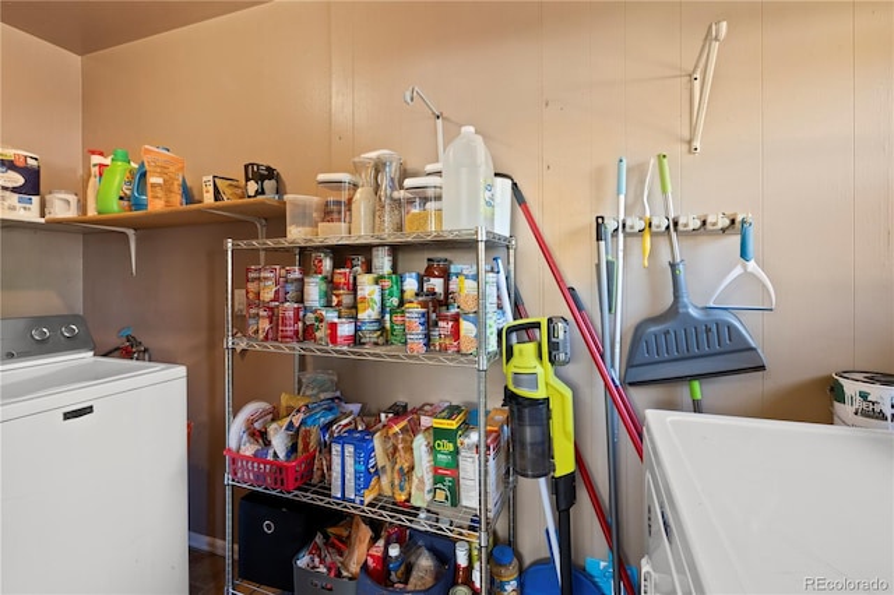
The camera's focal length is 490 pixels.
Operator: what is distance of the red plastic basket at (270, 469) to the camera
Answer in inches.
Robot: About 59.3 in.
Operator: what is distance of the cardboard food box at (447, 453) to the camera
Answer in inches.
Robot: About 54.8 in.
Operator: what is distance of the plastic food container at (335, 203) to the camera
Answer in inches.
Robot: About 61.5 in.
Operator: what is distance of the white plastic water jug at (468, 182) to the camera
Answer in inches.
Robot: About 55.3 in.
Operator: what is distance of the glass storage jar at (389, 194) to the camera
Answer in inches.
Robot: About 60.2 in.
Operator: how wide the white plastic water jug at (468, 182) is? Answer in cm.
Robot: About 14.0 cm.
